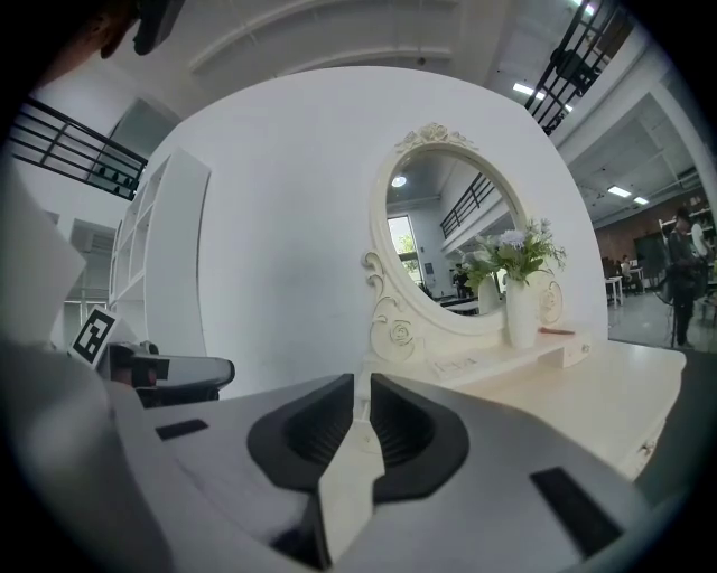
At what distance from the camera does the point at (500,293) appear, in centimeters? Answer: 45.2 cm.
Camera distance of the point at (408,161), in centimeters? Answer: 46.9 cm.
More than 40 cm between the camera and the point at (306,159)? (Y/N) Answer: Y.
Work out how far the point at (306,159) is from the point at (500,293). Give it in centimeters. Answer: 84.7 cm.
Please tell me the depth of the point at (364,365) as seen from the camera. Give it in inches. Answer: 17.4 in.
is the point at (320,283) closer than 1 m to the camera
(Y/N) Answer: Y.
